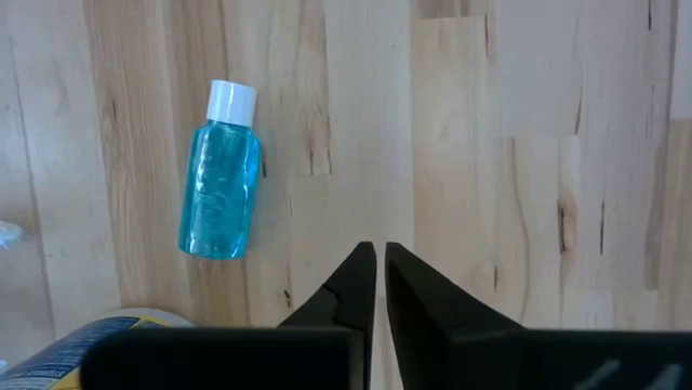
Q: How much jaw opening does the small blue bottle require?
A: about 1.4 in
Q: Width across the white cap at <231, 96>, please.
A: about 0.9 in
Q: How long is it, the small blue bottle?
A: about 3.5 in
